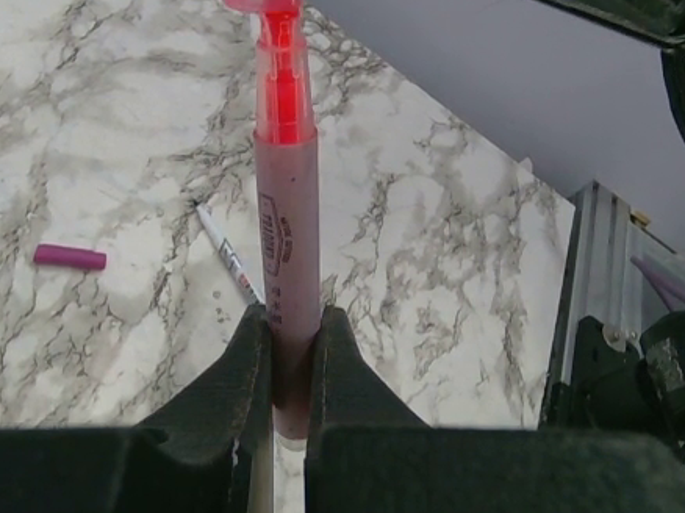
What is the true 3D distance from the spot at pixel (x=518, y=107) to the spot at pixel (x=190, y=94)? 390 millimeters
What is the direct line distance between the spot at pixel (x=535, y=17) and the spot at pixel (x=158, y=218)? 447 millimeters
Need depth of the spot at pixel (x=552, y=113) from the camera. 700 millimeters
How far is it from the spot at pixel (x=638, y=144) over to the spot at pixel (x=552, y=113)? 102 millimeters
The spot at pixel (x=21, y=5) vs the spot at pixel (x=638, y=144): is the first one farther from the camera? no
